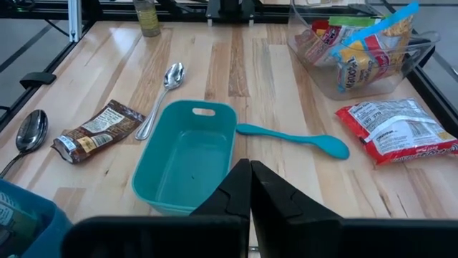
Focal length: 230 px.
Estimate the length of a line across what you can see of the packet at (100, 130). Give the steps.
Actual size ≈ 12.5 cm
Edge pixels: (62, 157), (131, 109)
Size in the image = sqrt((131 - 62)^2 + (157 - 109)^2) = 84 px
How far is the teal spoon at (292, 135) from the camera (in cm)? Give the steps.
Actual size ≈ 16.6 cm
Edge pixels: (242, 123), (349, 150)
Size in the image = sqrt((349 - 242)^2 + (150 - 123)^2) = 110 px
Distance = focal length * actual size / size in the image = 230 * 16.6 / 110 = 34.7 cm
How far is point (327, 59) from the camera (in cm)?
39.9
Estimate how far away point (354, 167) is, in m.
0.333
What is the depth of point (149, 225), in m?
0.034
